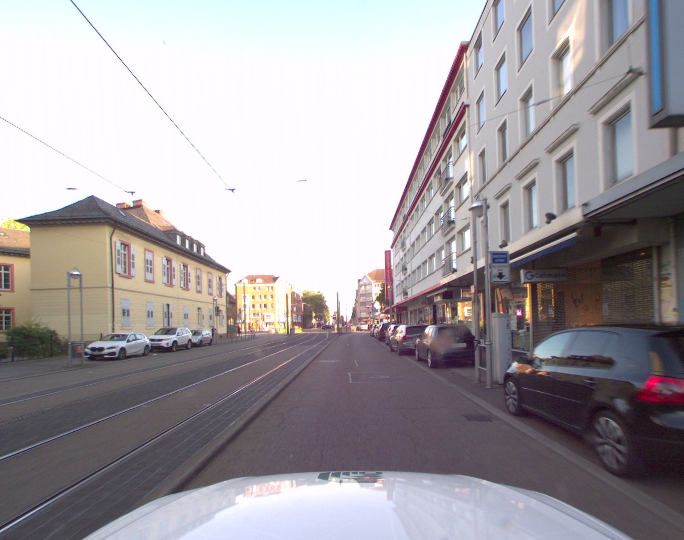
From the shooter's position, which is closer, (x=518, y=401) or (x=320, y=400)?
(x=518, y=401)

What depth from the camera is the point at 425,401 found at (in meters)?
7.52

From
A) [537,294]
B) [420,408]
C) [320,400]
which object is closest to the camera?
[420,408]

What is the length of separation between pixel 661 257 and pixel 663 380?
6.50m

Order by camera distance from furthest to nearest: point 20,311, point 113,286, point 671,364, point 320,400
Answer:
1. point 20,311
2. point 113,286
3. point 320,400
4. point 671,364

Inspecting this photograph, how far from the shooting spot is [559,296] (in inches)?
554

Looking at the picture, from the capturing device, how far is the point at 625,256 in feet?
31.0

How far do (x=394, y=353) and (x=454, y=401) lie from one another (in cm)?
1271

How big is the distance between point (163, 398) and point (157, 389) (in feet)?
4.68

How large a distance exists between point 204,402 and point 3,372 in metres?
14.1

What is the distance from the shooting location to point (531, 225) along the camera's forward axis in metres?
15.0

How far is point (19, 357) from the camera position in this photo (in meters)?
20.1

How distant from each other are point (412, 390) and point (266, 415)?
374 cm

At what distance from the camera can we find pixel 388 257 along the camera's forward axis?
6041 centimetres

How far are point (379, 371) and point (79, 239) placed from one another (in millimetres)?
24695

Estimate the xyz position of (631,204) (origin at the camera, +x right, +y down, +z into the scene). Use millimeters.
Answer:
(5188, -1130, 7258)

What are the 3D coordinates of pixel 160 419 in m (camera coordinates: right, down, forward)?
(-2.91, 2.36, 6.09)

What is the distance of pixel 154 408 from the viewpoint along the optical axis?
22.6ft

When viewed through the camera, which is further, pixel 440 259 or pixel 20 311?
pixel 20 311

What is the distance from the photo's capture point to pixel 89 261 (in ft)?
89.2

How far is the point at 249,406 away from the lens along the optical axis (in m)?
6.81

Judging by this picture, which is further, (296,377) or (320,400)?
(296,377)

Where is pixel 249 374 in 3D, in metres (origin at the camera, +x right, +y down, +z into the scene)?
(-2.78, 3.13, 11.60)
